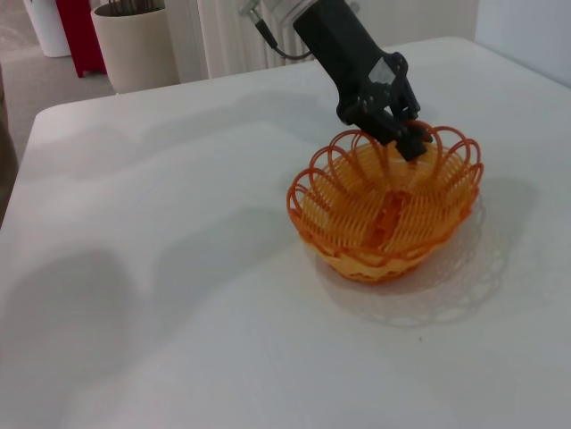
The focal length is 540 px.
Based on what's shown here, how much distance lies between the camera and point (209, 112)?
2.021 feet

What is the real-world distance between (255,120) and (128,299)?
0.285 m

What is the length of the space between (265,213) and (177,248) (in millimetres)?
74

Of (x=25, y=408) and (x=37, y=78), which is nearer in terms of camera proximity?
(x=25, y=408)

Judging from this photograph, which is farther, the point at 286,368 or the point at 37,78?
the point at 37,78

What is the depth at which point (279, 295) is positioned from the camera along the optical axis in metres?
0.347

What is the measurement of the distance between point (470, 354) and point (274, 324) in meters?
0.112

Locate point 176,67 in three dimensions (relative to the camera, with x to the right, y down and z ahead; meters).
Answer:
(-0.387, -0.498, 1.827)

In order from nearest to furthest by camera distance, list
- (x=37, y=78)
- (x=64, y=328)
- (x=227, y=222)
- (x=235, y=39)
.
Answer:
(x=64, y=328), (x=227, y=222), (x=235, y=39), (x=37, y=78)

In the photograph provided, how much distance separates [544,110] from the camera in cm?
53.9

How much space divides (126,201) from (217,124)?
16.0cm

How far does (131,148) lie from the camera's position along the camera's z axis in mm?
553

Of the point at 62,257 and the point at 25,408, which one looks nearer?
the point at 25,408

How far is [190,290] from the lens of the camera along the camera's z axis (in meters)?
0.359

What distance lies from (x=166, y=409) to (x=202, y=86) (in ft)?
1.600

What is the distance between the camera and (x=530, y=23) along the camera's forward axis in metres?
0.645

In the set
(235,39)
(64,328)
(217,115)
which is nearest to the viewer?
(64,328)

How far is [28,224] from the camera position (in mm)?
448

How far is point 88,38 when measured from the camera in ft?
7.574

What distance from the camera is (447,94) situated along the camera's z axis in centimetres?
59.6

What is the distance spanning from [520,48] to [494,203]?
34.9 centimetres

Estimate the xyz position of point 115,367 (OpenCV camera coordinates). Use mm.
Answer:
(-100, 86, 310)

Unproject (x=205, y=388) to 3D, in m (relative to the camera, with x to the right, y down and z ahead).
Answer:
(-0.046, 0.093, 0.292)
